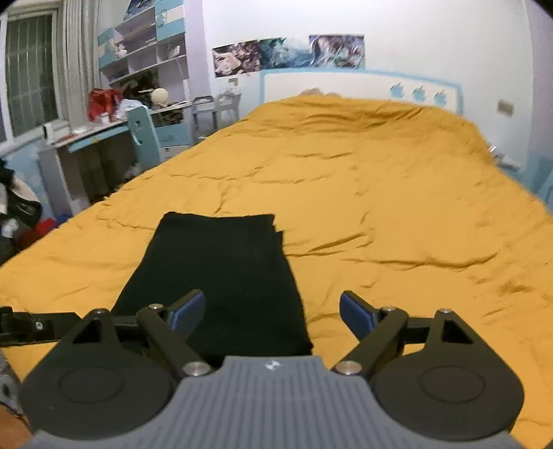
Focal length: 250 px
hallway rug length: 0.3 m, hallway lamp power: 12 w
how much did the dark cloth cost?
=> there's no way to tell its price from the photo.
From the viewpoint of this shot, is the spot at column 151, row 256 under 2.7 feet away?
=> yes
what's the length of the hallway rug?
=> the hallway rug is 0.3 m long.
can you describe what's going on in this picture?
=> it's a bedroom with a big bed under a yellow cover, and a dark piece of fabric is lying on it. two black gripper fingers reach in from the bottom of the view. behind the bed there's a white wall with some pictures, plus a desk, shelves and a curtain off to the left.
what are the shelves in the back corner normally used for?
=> they're for storing or displaying things like books and small items.
